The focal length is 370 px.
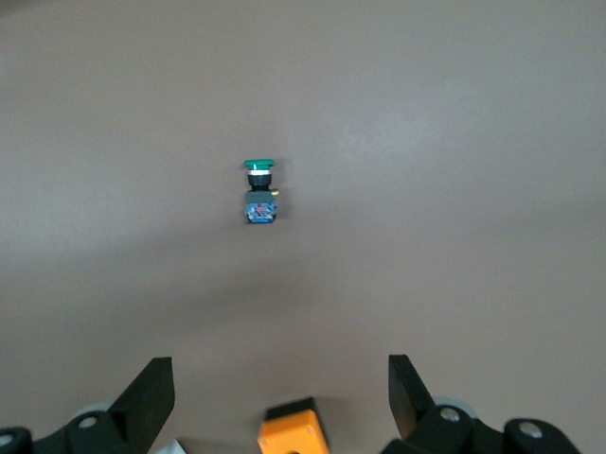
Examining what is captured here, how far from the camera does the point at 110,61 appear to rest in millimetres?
458

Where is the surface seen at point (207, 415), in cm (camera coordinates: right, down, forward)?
(-14.1, 27.2, 52.7)

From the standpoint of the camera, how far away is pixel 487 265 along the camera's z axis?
471 millimetres

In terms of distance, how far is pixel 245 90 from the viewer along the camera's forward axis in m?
0.455

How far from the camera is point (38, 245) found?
0.501 metres

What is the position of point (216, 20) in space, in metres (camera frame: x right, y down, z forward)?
(-0.109, -0.255, 0.444)

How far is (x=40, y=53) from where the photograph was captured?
1.512ft

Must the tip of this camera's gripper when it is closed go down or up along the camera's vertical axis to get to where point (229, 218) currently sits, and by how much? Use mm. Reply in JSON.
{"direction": "up", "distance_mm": 72}

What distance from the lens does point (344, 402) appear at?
0.512 metres

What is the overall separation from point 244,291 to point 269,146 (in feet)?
0.643

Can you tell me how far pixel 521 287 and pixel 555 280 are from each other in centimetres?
4.3

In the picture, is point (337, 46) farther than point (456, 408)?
Yes

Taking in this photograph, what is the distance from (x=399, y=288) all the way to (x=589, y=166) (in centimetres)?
27.5

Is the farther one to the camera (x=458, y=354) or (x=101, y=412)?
(x=458, y=354)

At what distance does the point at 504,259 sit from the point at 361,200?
0.199 m

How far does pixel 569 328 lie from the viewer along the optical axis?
0.477m

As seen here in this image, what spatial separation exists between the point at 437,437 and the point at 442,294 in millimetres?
414

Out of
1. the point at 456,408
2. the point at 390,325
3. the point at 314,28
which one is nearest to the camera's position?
the point at 456,408

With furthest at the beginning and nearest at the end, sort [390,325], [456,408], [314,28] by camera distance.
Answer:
[390,325] → [314,28] → [456,408]

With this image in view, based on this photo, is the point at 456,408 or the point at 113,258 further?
the point at 113,258

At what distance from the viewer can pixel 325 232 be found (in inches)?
18.77

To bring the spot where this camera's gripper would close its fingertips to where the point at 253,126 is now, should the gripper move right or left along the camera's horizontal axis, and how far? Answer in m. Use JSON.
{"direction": "left", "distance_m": 0.055}

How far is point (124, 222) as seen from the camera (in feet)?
1.608

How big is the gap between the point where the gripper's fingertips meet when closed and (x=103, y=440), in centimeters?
8.1

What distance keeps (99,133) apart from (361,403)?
0.507 m

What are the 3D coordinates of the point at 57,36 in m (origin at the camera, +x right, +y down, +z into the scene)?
(-0.312, -0.242, 0.456)

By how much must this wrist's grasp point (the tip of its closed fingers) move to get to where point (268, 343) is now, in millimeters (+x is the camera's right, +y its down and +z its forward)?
(-40, 100, 341)
